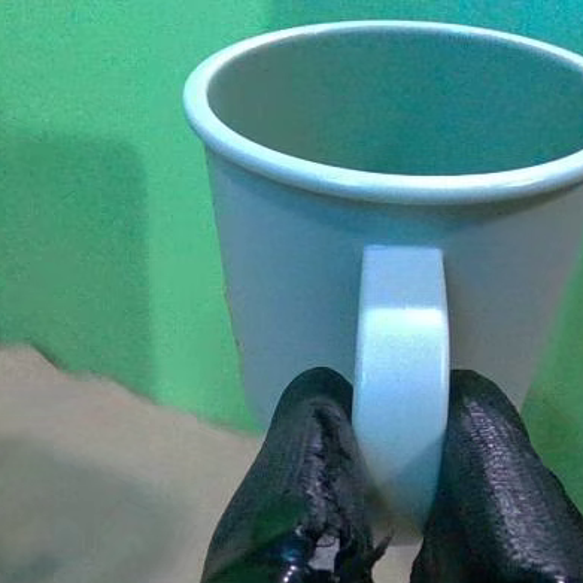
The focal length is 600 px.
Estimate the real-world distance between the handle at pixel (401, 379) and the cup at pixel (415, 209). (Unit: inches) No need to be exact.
~1 inch
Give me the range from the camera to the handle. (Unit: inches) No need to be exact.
~3 inches
